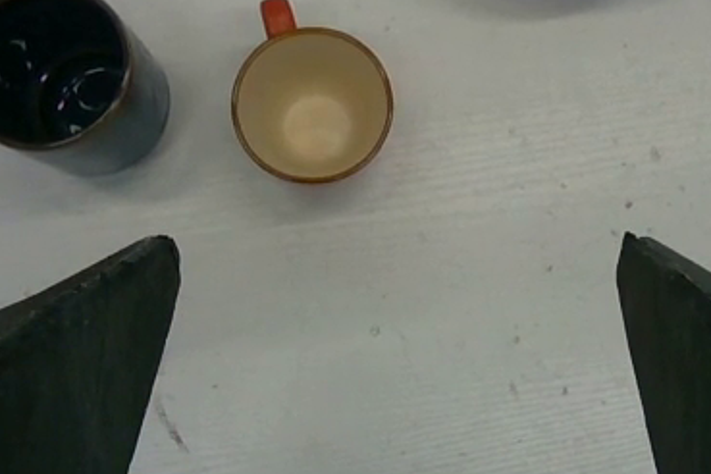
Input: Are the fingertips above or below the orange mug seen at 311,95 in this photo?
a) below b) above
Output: a
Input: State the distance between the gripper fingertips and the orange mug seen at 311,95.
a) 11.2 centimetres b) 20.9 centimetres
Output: b
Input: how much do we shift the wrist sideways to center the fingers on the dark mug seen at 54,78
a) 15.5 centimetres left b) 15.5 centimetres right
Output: a
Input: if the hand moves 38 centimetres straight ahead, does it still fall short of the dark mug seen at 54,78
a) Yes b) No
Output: b
